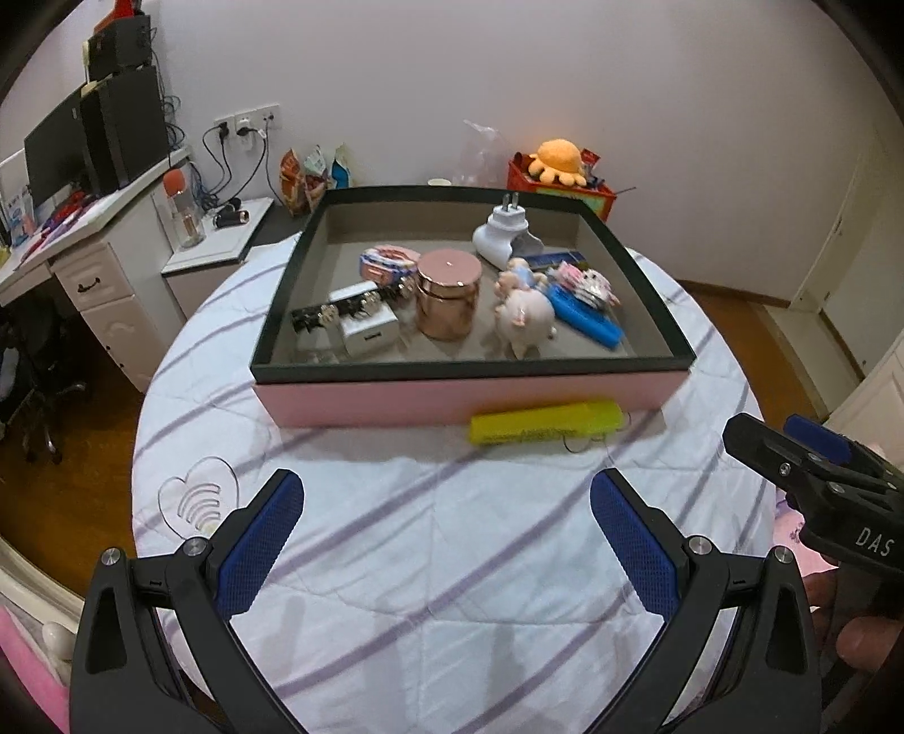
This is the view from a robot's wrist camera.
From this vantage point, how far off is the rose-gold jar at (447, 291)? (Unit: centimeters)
About 22.6 centimeters.
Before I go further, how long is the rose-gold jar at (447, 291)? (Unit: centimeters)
It's 6.8 centimeters long.
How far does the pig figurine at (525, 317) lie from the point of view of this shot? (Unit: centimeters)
Roughly 22.1 centimeters from the viewpoint.
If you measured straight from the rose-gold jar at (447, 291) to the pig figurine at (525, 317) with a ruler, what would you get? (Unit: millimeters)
54 millimeters or so.
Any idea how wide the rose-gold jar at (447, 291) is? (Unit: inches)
Around 1.7 inches across.
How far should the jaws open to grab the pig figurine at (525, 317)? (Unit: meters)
Around 0.041 meters, I'd say.
